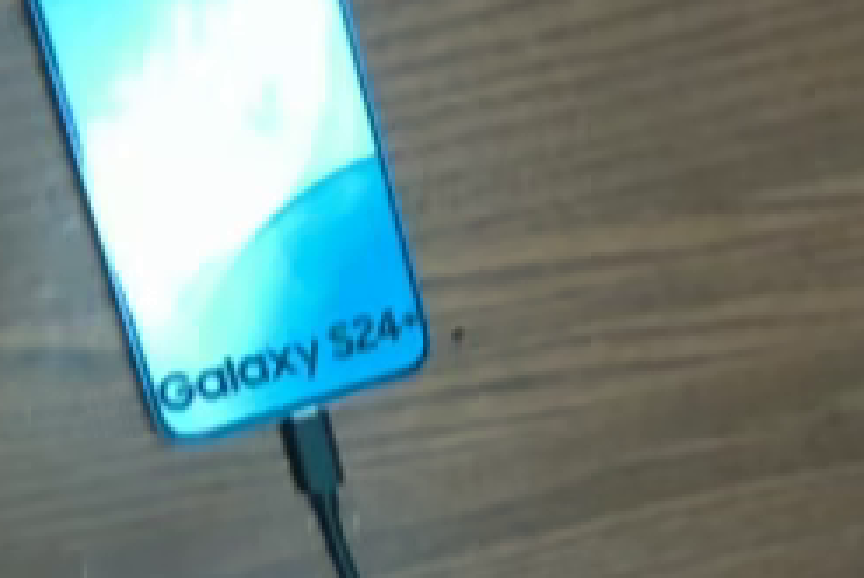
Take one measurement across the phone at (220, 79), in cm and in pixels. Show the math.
Actual size ≈ 7.5 cm
Edges: (64, 124), (354, 42)
Apparent size = √((354 − 64)² + (124 − 42)²) = 301 px
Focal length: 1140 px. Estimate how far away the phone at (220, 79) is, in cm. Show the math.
Depth = focal length × actual size ÷ apparent size = 1140 × 7.5 ÷ 301 = 28.4 cm
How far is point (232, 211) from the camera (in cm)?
28.2
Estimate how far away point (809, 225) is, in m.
0.350
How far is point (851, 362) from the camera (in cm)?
36.0
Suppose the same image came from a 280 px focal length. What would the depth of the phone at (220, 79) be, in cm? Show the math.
Depth = focal length × actual size ÷ apparent size = 280 × 7.5 ÷ 301 = 7.0 cm
